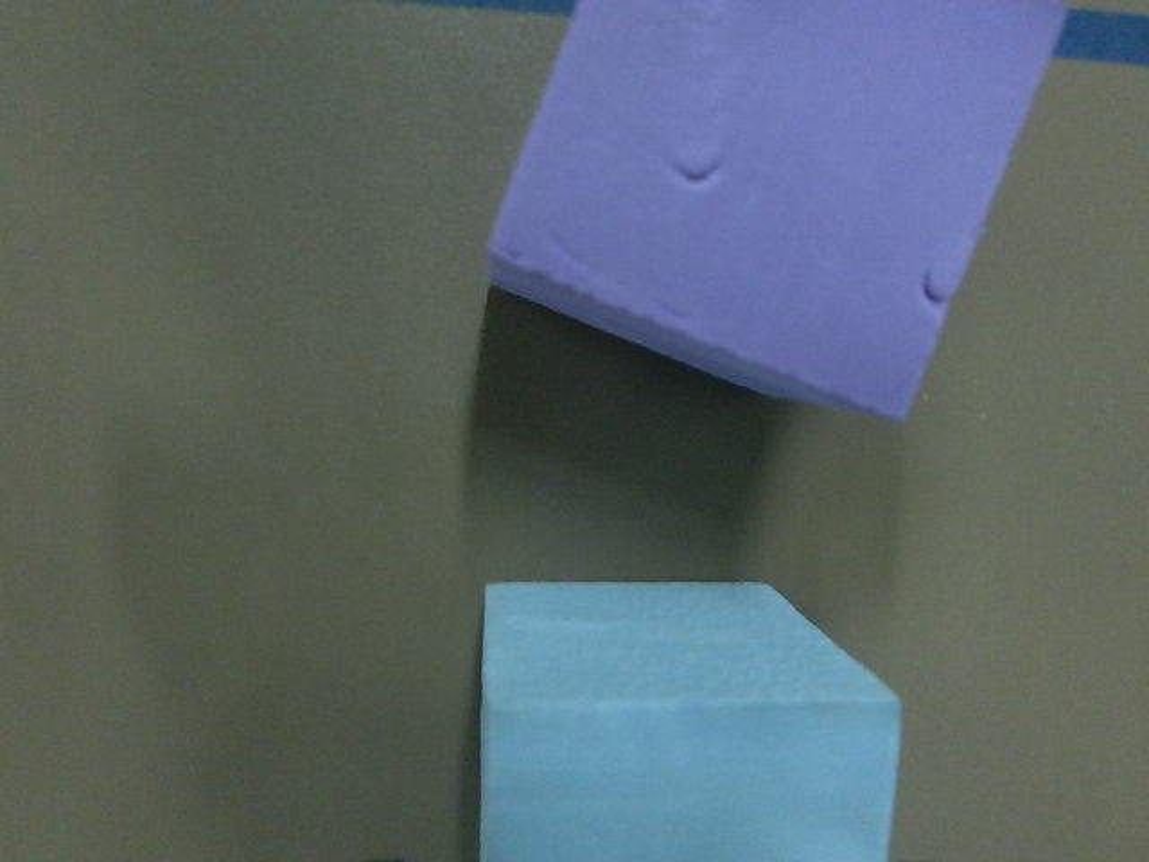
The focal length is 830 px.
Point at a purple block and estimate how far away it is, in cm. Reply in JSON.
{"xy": [756, 180], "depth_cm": 10.8}
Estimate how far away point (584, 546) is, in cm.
17.2
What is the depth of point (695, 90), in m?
0.11
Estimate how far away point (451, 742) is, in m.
0.17
